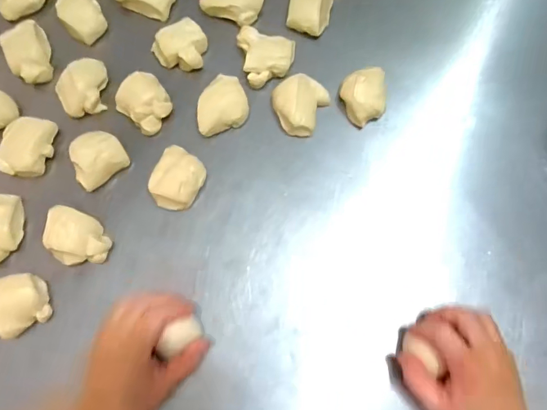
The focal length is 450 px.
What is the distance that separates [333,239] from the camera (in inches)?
20.16

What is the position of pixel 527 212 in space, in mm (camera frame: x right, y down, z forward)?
(289, 9, 513)

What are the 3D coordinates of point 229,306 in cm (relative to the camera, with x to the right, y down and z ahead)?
(-4.7, 10.9, 48.7)

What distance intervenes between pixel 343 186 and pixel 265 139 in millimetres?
108

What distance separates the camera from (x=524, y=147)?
541 millimetres

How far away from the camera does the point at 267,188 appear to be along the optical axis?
1.718 feet

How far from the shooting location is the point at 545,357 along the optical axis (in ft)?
1.556

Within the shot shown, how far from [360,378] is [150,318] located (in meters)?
0.229

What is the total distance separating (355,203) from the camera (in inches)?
20.53

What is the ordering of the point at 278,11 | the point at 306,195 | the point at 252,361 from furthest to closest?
the point at 278,11, the point at 306,195, the point at 252,361

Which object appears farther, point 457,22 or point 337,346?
point 457,22

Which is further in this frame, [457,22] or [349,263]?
[457,22]

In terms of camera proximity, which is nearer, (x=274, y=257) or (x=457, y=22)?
(x=274, y=257)

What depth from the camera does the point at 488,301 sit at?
1.610 feet

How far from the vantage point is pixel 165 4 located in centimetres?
56.1

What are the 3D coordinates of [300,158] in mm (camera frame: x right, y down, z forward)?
(32, -55, 534)

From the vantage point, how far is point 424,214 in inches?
20.20

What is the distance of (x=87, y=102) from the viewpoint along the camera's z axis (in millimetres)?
527

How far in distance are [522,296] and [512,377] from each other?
105mm

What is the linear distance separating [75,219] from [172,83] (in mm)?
200

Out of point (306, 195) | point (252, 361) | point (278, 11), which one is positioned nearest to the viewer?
point (252, 361)

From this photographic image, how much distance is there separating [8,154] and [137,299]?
236 millimetres

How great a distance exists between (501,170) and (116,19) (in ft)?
1.699
